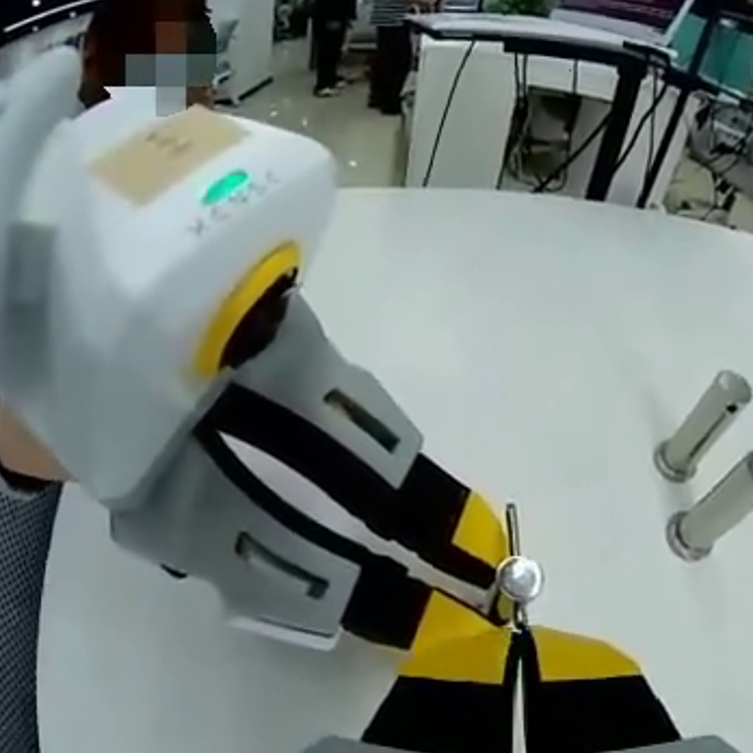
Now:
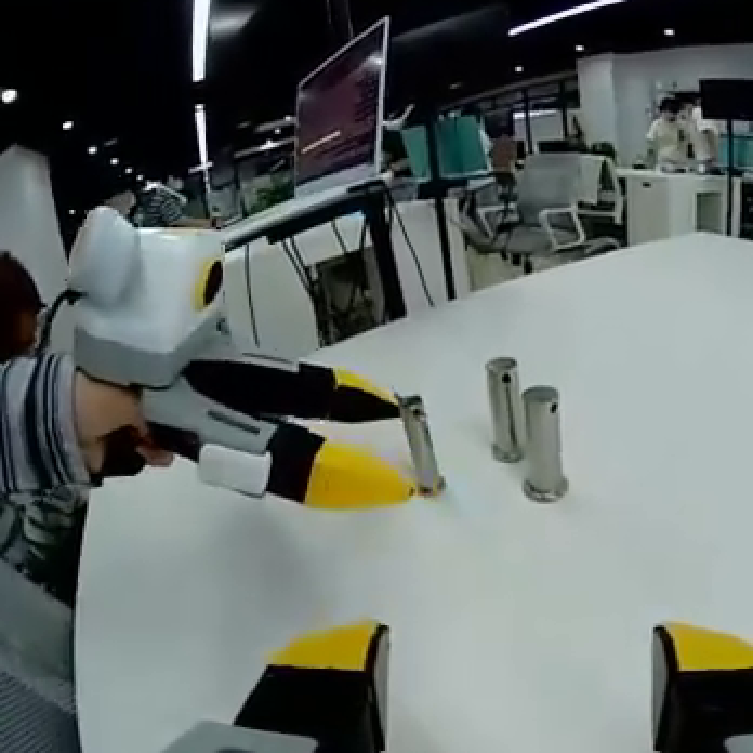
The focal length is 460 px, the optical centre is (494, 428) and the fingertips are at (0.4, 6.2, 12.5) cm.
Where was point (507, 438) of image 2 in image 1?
[684, 451]
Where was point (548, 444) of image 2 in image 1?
[731, 514]
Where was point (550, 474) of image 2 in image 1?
[704, 536]
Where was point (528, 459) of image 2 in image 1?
[696, 500]
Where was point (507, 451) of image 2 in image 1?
[673, 463]
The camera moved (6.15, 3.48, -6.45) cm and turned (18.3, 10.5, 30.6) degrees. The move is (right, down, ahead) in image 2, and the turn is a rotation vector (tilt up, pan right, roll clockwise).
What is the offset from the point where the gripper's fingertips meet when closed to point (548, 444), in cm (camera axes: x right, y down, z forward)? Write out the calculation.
Match in image 1: (731, 514)
Lens distortion: too large to triangulate
Depth ≈ 24.4 cm
Right of the camera = (x - centre x) × depth / focal length = (548 - 494) × 24.4 / 460 = 2.9 cm
Down from the camera = (y - centre y) × depth / focal length = (444 - 428) × 24.4 / 460 = 0.8 cm
From the fingertips = (right, down, depth) - fingertips = (2.9, 0.8, 24.4) - (0.4, 6.2, 12.5) = (2.5, -5.4, 11.9) cm
Would closing now pinch that exact spot? no
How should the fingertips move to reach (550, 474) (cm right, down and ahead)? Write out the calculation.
Match in image 1: (704, 536)
Lens distortion: too large to triangulate
Depth ≈ 25.5 cm
Right of the camera = (x - centre x) × depth / focal length = (550 - 494) × 25.5 / 460 = 3.1 cm
Down from the camera = (y - centre y) × depth / focal length = (474 - 428) × 25.5 / 460 = 2.5 cm
From the fingertips = (right, down, depth) - fingertips = (3.1, 2.5, 25.5) - (0.4, 6.2, 12.5) = (2.7, -3.7, 13.0) cm
Would closing now pinch that exact spot? no
